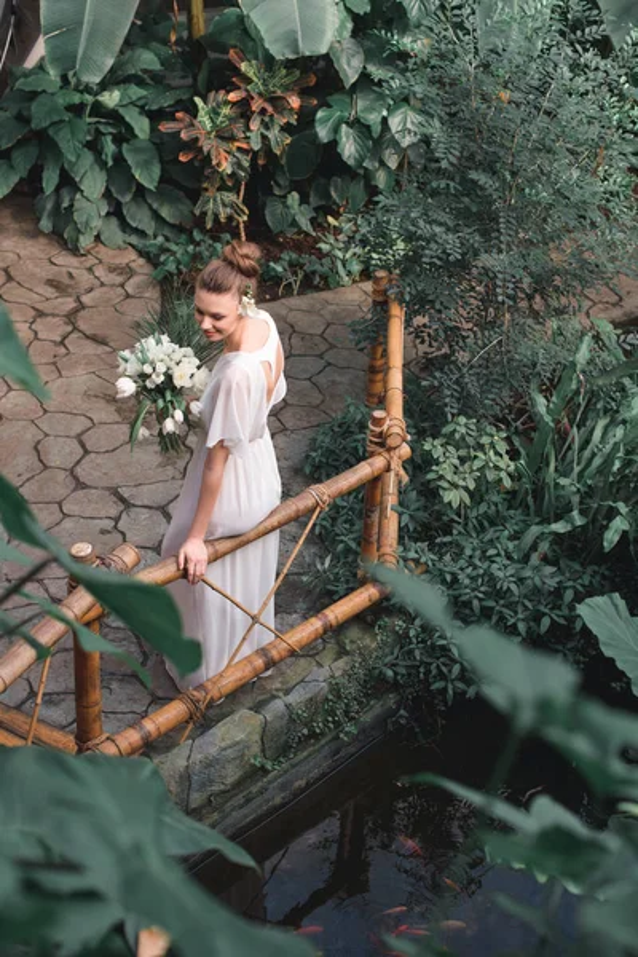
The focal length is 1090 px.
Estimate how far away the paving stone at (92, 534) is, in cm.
424.2
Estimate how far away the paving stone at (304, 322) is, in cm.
570.3
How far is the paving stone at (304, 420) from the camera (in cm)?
500.0
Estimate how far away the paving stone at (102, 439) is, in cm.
477.0
